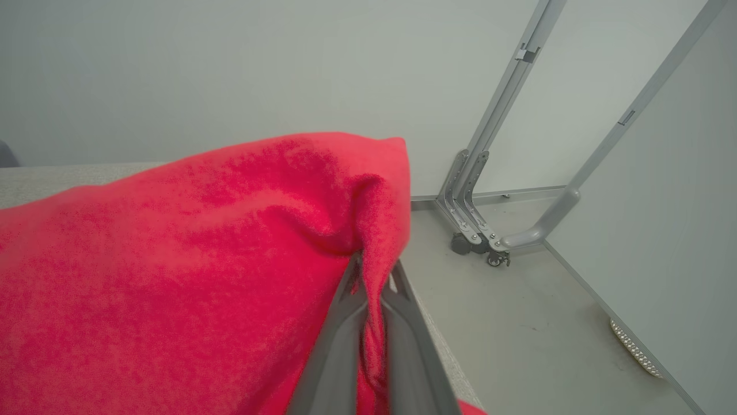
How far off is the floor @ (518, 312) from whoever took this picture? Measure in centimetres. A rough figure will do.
69 centimetres
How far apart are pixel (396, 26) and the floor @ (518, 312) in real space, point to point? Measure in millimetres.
681 millimetres
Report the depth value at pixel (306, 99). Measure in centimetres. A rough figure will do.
56 centimetres
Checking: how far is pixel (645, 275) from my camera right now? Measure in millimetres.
556 millimetres
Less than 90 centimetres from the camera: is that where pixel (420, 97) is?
yes
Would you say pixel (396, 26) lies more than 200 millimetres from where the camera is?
yes
